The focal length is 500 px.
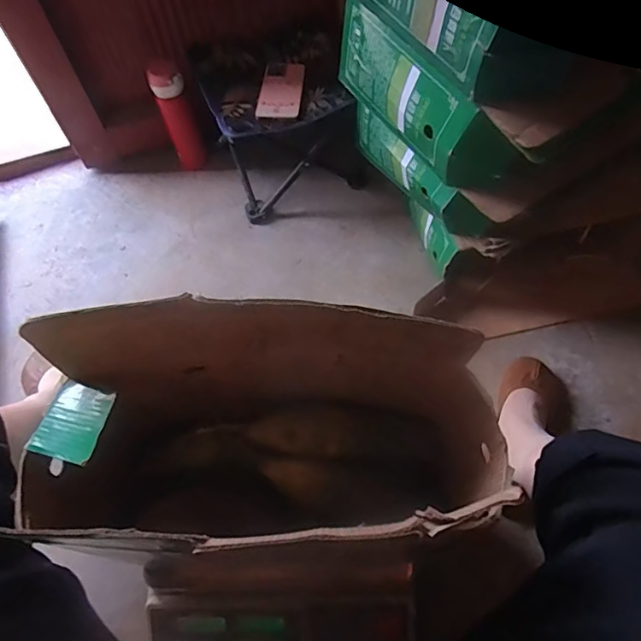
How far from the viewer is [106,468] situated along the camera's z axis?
0.502m

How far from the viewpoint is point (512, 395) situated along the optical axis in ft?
2.415

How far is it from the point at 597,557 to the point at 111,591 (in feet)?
2.053

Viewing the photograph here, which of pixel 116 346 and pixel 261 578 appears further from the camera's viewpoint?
pixel 261 578

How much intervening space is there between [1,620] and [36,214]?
2.949 feet

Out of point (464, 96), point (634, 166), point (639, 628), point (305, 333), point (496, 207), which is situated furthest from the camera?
point (634, 166)

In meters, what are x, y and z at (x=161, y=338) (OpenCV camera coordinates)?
(-0.132, 0.015, 0.414)

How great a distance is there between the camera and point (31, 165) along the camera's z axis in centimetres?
110.5

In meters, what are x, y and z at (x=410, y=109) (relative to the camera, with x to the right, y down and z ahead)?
(0.118, -0.276, 0.654)

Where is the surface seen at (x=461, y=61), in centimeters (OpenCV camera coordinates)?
(15.6, -28.5, 54.9)

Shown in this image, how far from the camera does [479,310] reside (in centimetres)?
86.2

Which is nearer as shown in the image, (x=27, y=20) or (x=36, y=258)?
(x=27, y=20)

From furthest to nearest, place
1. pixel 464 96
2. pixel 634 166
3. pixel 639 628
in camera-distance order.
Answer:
pixel 634 166 → pixel 464 96 → pixel 639 628

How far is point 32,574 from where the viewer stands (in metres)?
0.378

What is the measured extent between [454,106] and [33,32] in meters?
0.773

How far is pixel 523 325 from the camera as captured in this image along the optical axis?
0.841 m

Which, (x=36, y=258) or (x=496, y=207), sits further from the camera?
(x=36, y=258)

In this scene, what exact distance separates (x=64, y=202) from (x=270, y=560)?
33.60 inches

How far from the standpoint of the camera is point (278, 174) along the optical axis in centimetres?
101.7

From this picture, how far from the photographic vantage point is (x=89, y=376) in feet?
1.452

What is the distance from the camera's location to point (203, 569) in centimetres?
59.9

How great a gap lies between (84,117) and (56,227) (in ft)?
0.758

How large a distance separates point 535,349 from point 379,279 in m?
0.295
